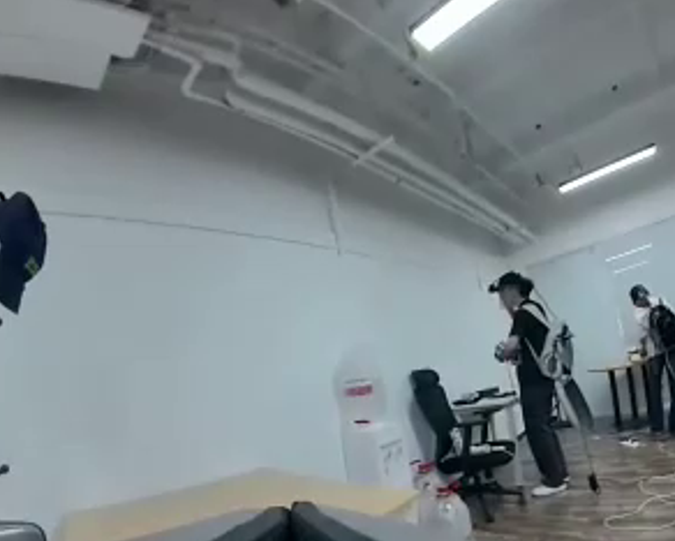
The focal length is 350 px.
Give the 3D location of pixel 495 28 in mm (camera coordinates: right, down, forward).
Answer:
(1431, -2162, 2830)

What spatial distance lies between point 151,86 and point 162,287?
169.9cm

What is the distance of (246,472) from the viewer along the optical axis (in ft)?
5.32

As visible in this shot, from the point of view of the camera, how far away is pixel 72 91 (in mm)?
1926

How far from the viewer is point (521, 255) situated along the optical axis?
16.491 ft

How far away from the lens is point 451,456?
2.35 meters

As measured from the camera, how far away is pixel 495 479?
2.33 meters

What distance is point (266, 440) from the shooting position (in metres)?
1.78

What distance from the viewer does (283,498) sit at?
126.5 cm

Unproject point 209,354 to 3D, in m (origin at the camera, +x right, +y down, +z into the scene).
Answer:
(-0.702, 0.455, 1.804)

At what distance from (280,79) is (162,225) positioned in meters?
1.61

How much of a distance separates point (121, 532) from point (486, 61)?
4.32m

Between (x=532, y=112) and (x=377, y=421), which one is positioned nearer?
(x=377, y=421)

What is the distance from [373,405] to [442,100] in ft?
10.61

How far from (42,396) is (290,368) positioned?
138.5 centimetres

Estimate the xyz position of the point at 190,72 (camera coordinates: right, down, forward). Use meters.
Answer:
(-0.833, -1.214, 1.906)

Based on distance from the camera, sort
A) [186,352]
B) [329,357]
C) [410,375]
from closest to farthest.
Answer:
[186,352] < [329,357] < [410,375]

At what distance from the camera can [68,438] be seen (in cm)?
114.4

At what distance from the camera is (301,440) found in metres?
1.92

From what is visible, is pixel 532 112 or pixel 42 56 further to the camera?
pixel 532 112

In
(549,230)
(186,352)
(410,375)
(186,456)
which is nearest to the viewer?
(186,456)

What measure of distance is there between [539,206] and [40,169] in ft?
18.70

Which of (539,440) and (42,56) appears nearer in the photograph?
(42,56)
